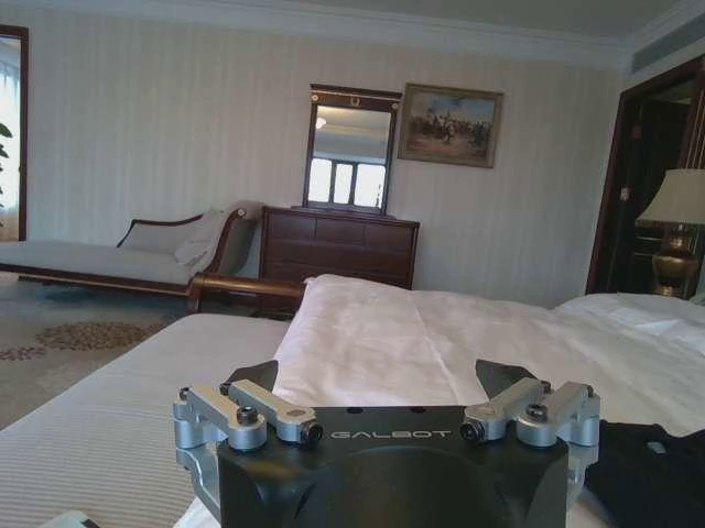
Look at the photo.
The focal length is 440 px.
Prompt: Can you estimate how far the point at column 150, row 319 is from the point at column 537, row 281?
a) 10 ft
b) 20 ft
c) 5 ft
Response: a)

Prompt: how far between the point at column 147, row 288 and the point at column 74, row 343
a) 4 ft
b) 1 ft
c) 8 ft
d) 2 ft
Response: d)

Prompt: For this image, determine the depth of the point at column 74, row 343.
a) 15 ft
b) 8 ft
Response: b)

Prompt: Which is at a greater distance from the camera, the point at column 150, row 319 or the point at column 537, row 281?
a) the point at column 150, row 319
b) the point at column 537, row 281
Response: b)

